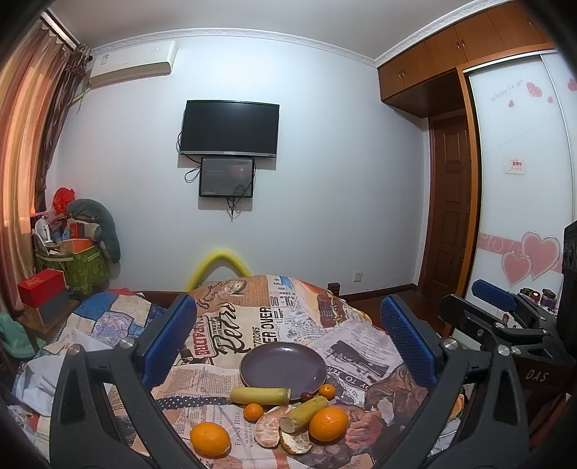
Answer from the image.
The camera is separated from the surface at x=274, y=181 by 1.7 metres.
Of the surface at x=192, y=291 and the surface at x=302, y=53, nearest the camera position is the surface at x=192, y=291.
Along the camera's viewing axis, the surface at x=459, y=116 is 1.5 metres out.
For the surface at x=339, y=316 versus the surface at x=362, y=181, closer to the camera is the surface at x=339, y=316.
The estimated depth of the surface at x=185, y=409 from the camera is 0.3 metres.
